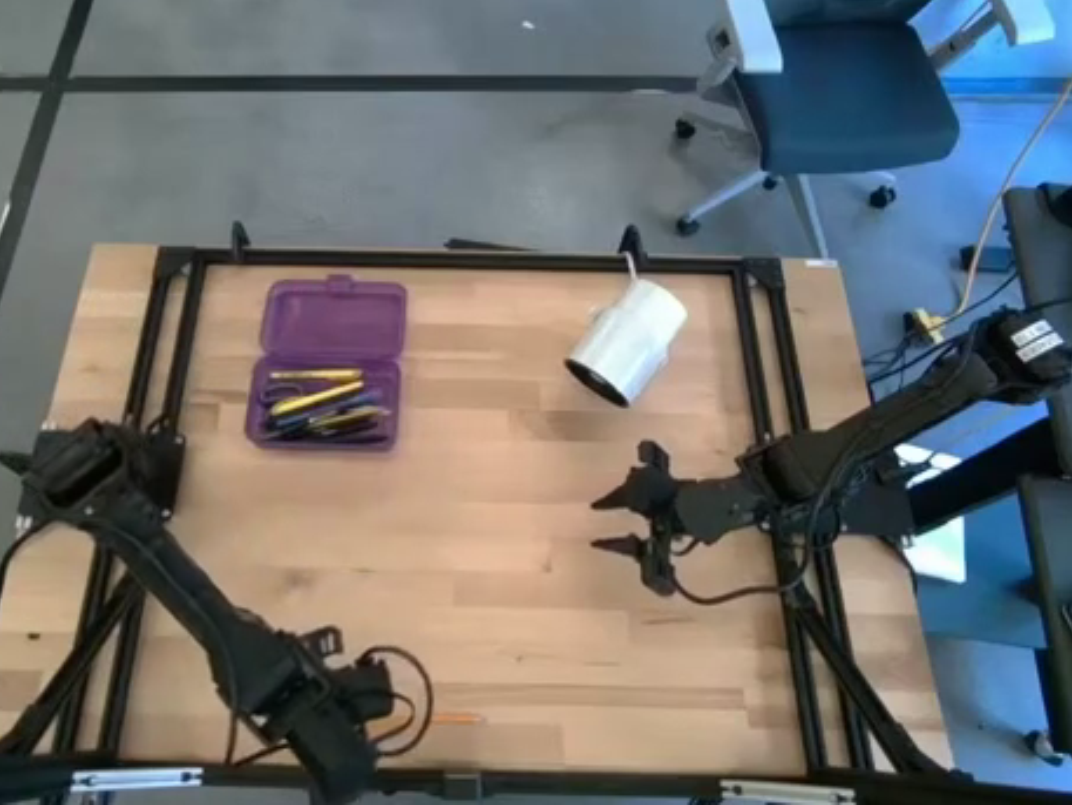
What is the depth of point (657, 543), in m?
0.87
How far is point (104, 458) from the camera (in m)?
0.67
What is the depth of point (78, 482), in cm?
66.5
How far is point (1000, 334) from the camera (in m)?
0.74
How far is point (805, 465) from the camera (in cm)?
77.6
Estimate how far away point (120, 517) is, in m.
0.63
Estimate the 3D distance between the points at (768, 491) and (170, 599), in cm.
59.4
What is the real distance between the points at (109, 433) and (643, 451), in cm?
59.6
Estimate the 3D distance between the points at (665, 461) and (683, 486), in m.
0.07
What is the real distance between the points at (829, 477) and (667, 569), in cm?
19.7
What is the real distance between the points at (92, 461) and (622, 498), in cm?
60.0
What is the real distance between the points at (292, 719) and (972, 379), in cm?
70.9
